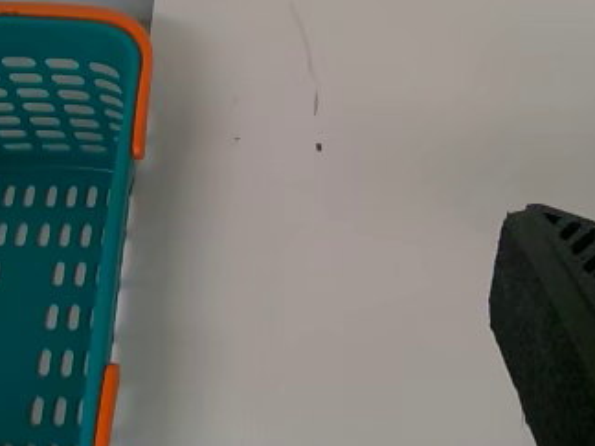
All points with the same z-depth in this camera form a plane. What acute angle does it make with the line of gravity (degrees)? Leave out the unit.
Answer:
68
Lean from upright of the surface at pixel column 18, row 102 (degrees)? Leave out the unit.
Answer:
7
